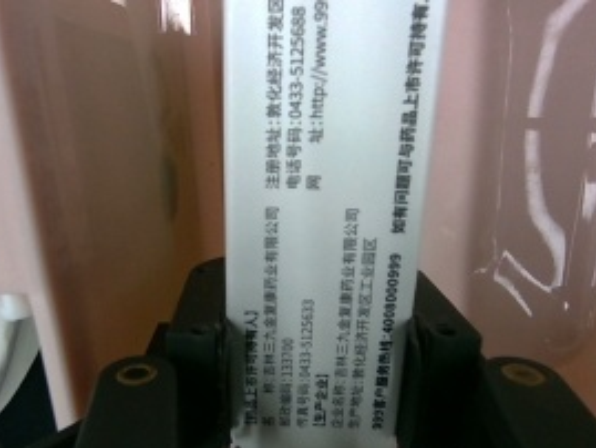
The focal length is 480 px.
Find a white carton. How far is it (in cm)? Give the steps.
Pixel: (329, 167)
Endpoints: (227, 266), (415, 266)
Apparent size = 415 - 227 = 188 px
Physical size ≈ 3.0 cm
Depth = focal length * physical size / apparent size = 480 * 3.0 / 188 = 7.7 cm
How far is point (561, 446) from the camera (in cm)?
5.6
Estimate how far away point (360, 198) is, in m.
0.074
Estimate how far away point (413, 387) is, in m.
0.078
